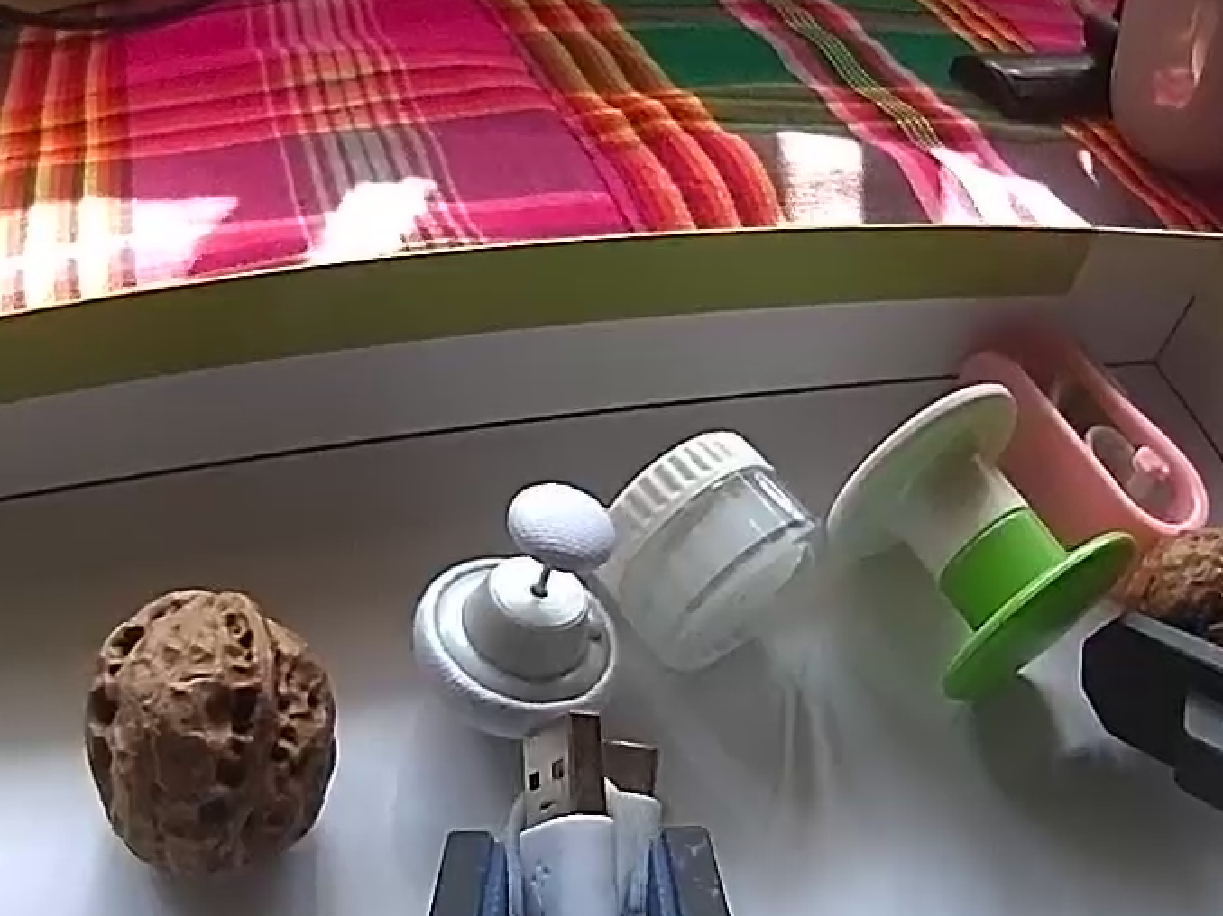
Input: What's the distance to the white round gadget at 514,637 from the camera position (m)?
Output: approx. 0.130 m
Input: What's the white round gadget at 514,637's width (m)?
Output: approx. 0.027 m
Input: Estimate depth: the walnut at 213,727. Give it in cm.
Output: approx. 11.1 cm
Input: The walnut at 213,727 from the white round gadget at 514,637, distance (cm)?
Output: approx. 3.7 cm
